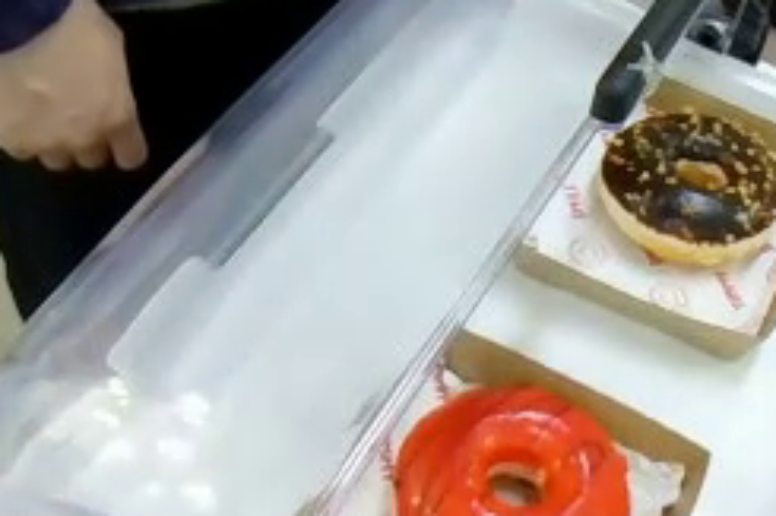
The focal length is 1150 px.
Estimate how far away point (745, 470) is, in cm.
49.2
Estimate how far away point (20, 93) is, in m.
0.584
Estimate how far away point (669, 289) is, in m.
0.542
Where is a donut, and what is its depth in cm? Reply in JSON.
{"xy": [514, 482], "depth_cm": 44.5}
